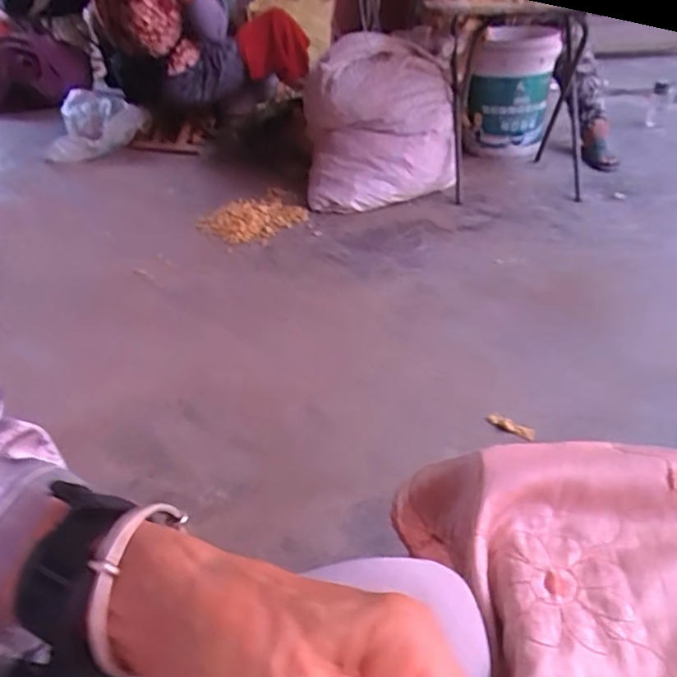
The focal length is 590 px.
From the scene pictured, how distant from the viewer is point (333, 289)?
134.0cm

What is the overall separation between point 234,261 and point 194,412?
0.527 meters

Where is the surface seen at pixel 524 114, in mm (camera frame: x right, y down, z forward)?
(637, -767, 2035)

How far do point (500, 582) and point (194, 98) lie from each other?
1935mm

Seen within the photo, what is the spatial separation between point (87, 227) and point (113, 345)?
2.373ft

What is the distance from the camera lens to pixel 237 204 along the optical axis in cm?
159.1

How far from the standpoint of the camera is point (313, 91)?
1622 mm

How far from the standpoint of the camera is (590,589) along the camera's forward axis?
299mm

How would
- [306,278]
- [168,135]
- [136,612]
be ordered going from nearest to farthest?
[136,612], [306,278], [168,135]

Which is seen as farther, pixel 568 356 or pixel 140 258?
pixel 140 258

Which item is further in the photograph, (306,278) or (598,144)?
(598,144)

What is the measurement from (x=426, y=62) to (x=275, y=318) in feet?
2.568

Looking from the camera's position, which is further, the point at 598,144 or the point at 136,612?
the point at 598,144

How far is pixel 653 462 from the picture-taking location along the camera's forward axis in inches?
13.22

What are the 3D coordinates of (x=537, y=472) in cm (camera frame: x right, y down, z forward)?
(11.3, 7.6, 33.8)

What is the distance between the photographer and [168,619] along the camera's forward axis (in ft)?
0.567

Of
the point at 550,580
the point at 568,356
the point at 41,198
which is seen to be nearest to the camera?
the point at 550,580

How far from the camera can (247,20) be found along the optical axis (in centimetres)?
205.7

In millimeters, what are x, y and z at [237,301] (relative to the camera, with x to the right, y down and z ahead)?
(-217, -81, 1283)

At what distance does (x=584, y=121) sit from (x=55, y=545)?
2418 mm

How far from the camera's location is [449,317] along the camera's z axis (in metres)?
1.245

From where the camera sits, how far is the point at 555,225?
64.38 inches

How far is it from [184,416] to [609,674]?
2.704 feet
